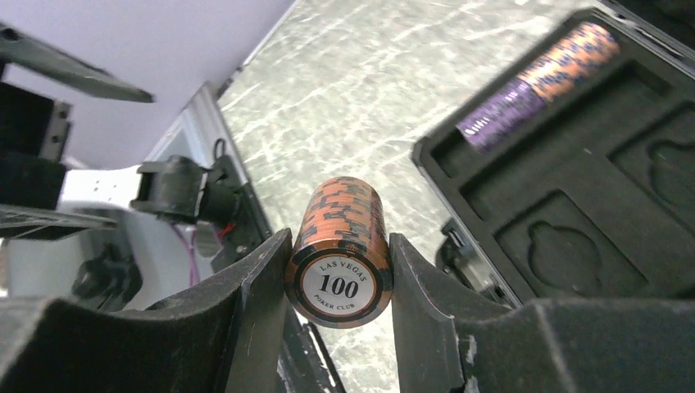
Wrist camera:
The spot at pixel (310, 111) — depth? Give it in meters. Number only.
0.543
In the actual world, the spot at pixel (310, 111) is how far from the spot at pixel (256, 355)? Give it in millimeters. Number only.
482
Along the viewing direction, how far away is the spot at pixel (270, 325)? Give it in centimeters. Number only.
11.0
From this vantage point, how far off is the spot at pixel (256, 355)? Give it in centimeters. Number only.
9.4
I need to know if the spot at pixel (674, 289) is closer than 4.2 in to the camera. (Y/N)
N
